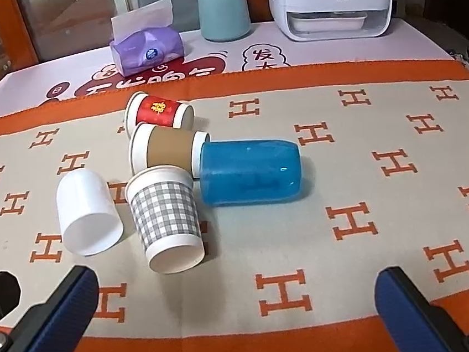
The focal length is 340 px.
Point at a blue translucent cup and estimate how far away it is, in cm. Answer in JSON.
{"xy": [236, 171], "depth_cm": 33.7}
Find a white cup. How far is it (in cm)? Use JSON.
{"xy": [89, 221], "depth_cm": 31.2}
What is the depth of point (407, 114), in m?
0.45
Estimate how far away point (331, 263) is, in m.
0.30
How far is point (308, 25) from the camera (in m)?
0.64
